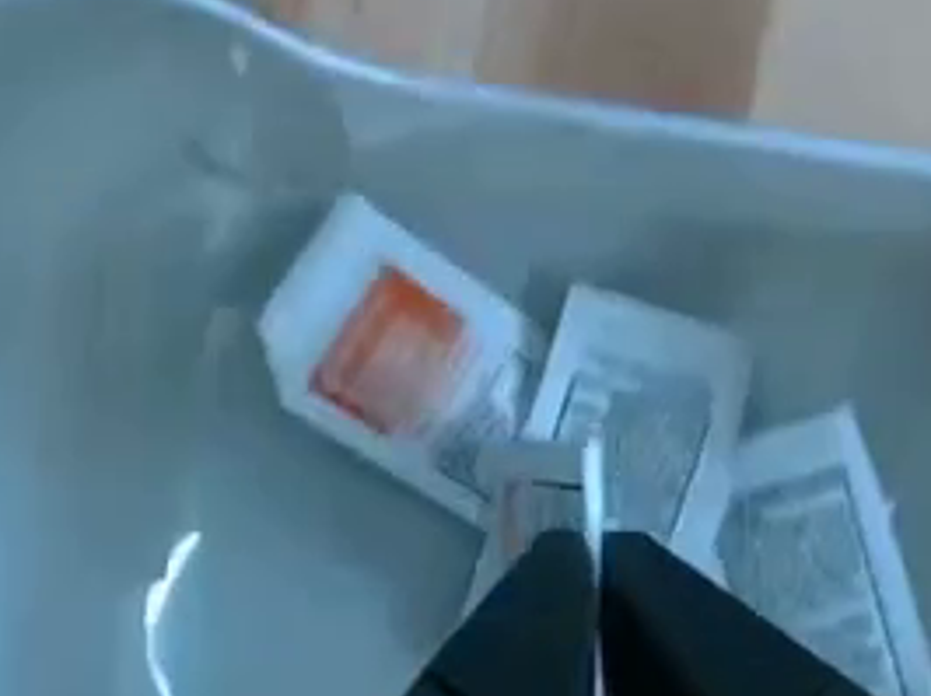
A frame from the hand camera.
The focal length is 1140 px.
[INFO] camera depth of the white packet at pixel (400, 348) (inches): 7
